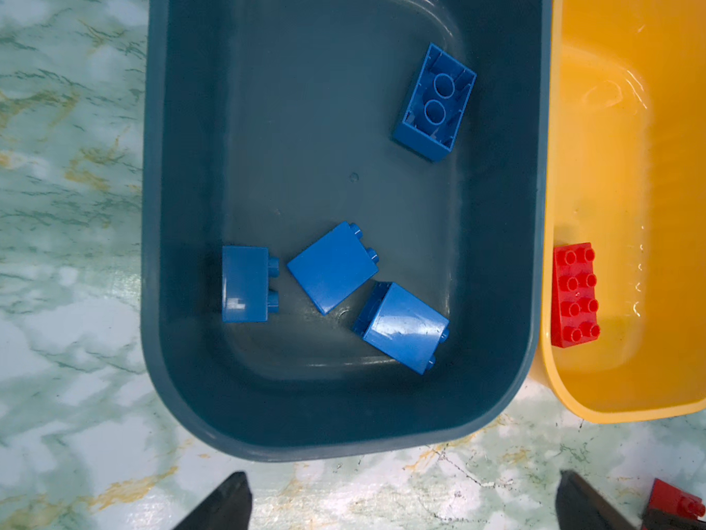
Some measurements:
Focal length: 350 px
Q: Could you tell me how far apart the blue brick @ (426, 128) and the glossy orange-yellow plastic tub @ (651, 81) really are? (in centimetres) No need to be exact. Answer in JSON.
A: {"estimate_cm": 20}
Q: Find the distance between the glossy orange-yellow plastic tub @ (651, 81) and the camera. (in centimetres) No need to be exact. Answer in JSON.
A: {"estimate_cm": 27}
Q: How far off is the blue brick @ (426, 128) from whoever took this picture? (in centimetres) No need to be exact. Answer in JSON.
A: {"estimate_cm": 20}
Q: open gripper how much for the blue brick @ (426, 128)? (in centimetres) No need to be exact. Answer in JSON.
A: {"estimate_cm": 3}
